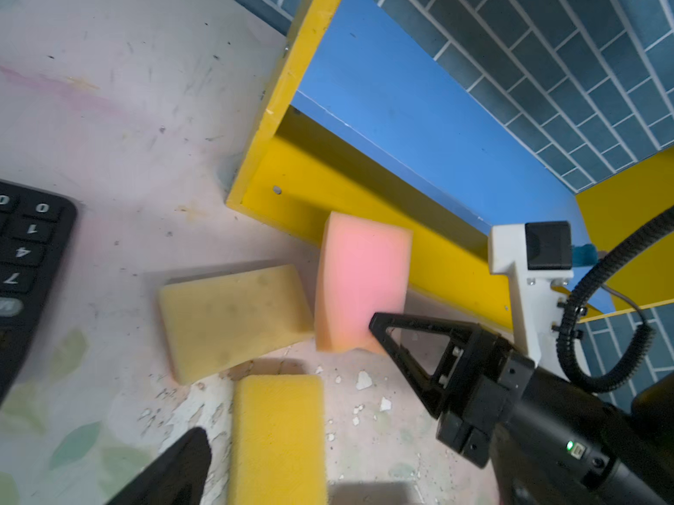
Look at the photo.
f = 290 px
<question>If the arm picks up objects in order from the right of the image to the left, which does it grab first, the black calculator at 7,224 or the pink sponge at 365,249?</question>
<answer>the pink sponge</answer>
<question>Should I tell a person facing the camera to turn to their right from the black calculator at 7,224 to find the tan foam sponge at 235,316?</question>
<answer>no</answer>
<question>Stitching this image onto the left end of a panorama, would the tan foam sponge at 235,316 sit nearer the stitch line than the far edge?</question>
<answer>no</answer>
